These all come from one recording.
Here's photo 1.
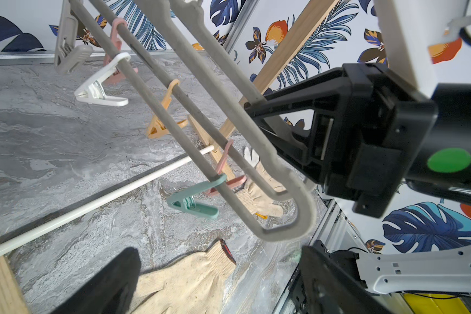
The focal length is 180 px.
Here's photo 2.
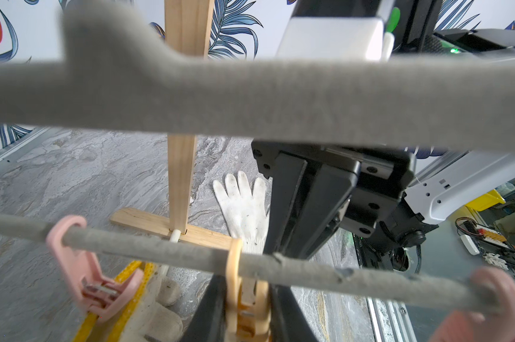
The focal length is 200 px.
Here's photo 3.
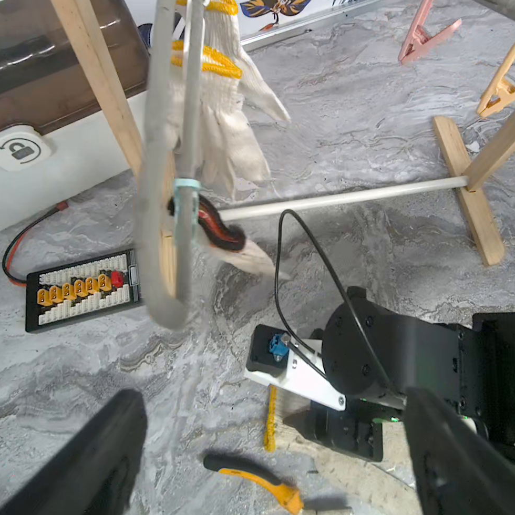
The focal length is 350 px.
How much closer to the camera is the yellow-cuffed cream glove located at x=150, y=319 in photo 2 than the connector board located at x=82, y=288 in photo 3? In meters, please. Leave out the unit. 0.149
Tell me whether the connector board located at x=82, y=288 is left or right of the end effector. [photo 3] left
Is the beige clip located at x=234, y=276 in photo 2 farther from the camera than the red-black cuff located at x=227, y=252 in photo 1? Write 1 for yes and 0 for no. 0
